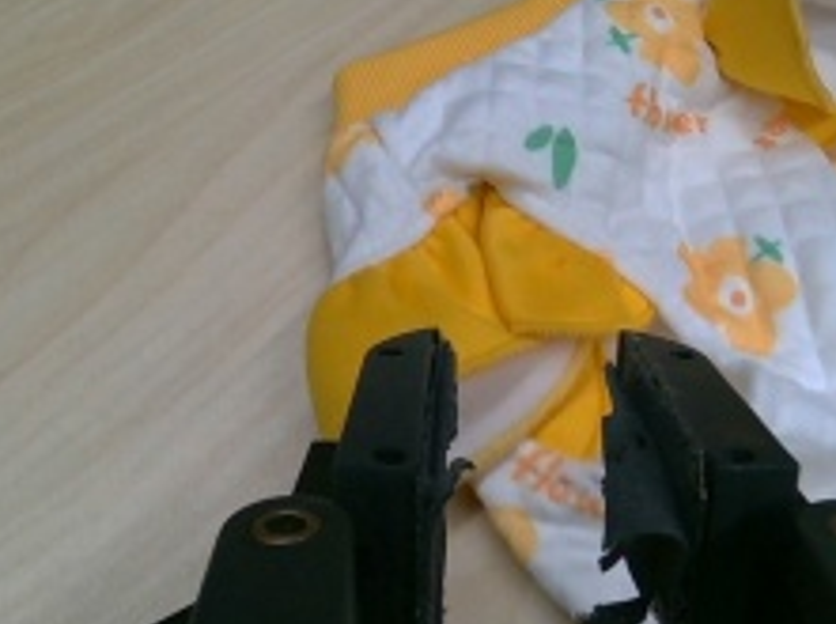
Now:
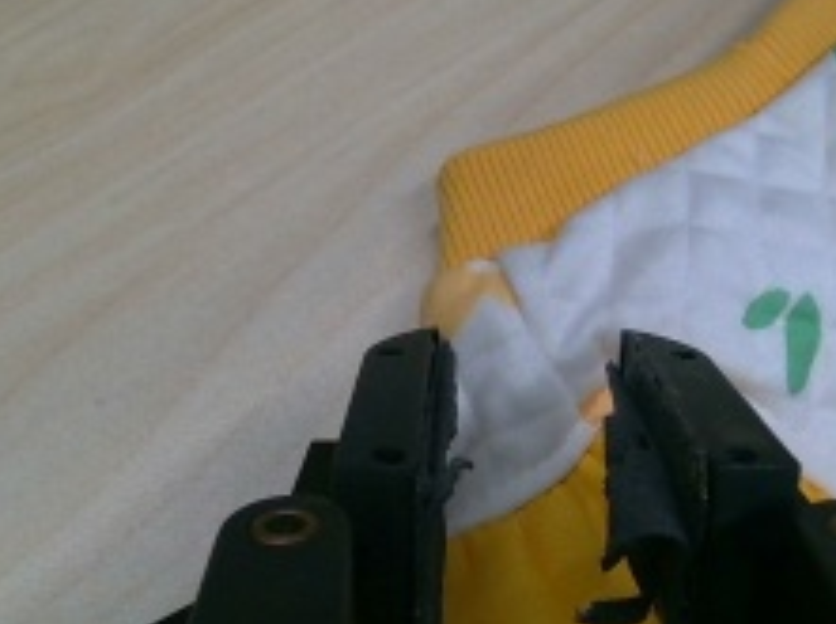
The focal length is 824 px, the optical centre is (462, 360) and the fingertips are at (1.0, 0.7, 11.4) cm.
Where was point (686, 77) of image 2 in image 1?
[497, 11]
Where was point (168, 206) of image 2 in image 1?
[146, 114]
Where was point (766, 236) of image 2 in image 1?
[540, 95]
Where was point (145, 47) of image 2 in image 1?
[123, 13]
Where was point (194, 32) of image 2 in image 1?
[158, 2]
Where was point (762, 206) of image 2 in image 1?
[539, 79]
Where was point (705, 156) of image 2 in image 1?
[505, 54]
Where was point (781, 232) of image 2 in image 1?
[550, 93]
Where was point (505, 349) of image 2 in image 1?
[373, 173]
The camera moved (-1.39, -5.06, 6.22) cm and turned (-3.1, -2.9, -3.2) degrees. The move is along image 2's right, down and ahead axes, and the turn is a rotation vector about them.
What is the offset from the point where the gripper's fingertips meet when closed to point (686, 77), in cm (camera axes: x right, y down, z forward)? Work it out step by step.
In image 1: (497, 11)
Lens distortion: small
Without the rotation = (497, 11) rotated by (3.1, 2.9, 3.2) degrees = (562, -41)
Parallax in x = 562 - 686 = -124 px
Pixels from centre = 562 - 462 = 100 px
Depth = (focal length × move right - pixels from centre × move ahead) / parallax = (824 × (-1.39) - 100 × 6.22) / (-124) = (-1145.36 - 622) / (-124) = -1767.36 / (-124) = 14.3 cm
Right of the camera = (x - centre x) × depth / focal length = (686 - 462) × 14.3 / 824 = 3.9 cm
Down from the camera = (y - centre y) × depth / focal length = (77 - 360) × 14.3 / 824 = -4.9 cm
From the fingertips = (right, down, depth) - fingertips = (3.9, -4.9, 14.3) - (1.0, 0.7, 11.4) = (2.9, -5.6, 2.9) cm
Between the fingers? no
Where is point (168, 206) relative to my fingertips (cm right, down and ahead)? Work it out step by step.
In image 1: (146, 114)
Lens distortion: small
Without the rotation = (146, 114) rotated by (3.1, 2.9, 3.2) degrees = (203, 53)
Parallax in y = 53 - 206 = -153 px
Pixels from centre = 53 - 360 = -307 px
Depth = (focal length × move down - pixels from centre × move ahead) / parallax = (824 × (-5.06) - (-307) × 6.22) / (-153) = (-4169.44 - (-1909.54)) / (-153) = -2259.9 / (-153) = 14.8 cm
Right of the camera = (x - centre x) × depth / focal length = (168 - 462) × 14.8 / 824 = -5.3 cm
Down from the camera = (y - centre y) × depth / focal length = (206 - 360) × 14.8 / 824 = -2.8 cm
From the fingertips = (right, down, depth) - fingertips = (-5.3, -2.8, 14.8) - (1.0, 0.7, 11.4) = (-6.3, -3.5, 3.4) cm
Between the fingers? no
